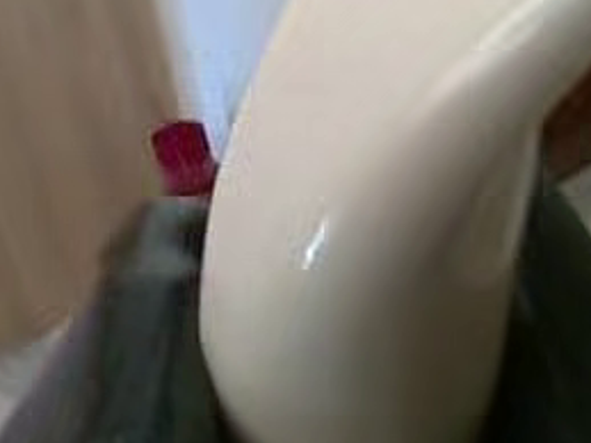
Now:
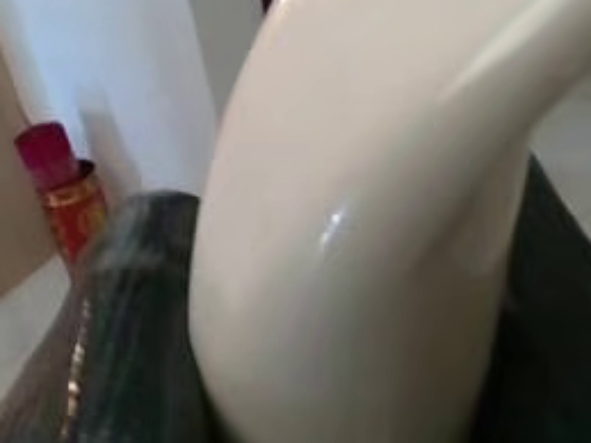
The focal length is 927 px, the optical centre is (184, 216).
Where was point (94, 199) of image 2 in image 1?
hidden
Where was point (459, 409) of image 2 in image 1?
on the gripper
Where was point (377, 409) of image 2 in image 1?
on the gripper
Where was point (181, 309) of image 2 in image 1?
on the gripper
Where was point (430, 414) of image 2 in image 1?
on the gripper
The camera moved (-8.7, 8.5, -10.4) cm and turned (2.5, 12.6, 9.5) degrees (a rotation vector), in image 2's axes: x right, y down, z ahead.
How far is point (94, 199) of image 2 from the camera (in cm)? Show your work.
Same point in image 1: hidden, so can't triangulate
Depth by eye ≈ 134.1 cm
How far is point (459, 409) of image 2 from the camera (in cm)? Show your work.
Same point in image 1: it moves with the camera, so can't triangulate
Depth by eye ≈ 6.2 cm
